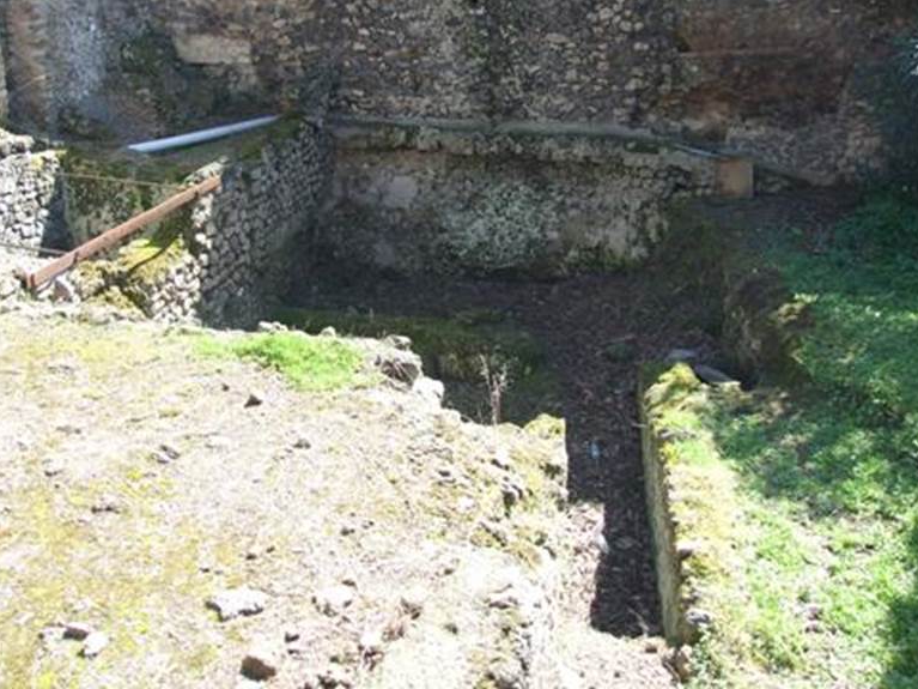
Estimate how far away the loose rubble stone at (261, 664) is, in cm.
343.9
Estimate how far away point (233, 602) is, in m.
3.744
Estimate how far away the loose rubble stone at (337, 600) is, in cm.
380.5
